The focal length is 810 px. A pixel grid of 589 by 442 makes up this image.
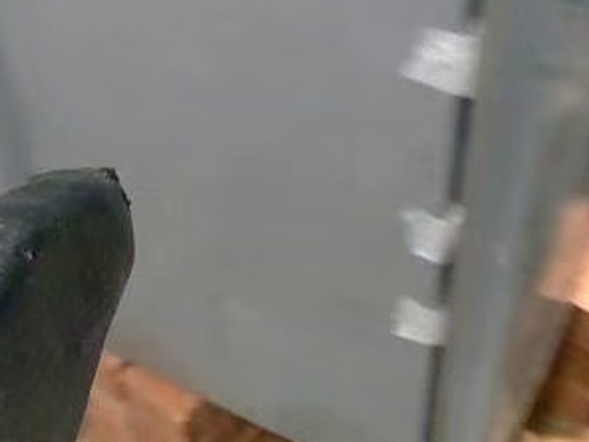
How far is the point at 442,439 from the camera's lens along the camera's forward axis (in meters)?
0.653

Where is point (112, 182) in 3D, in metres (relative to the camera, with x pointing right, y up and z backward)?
(-0.023, 0.005, -0.103)

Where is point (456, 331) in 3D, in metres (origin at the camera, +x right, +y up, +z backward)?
(0.111, -0.076, -0.560)

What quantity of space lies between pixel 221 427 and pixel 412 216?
0.465 m

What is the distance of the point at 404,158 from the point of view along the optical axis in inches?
19.00

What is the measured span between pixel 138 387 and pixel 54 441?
0.823 m

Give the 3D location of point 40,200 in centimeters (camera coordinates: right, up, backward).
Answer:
(-2.6, 0.2, -8.6)

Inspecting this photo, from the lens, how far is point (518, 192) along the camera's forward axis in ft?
1.651

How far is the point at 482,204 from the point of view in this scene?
482 mm

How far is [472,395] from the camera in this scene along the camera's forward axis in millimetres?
615

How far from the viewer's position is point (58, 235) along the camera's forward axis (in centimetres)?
8.1

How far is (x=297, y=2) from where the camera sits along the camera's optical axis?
1.496 feet

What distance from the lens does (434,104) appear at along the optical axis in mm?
447

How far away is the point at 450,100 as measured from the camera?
0.440 m
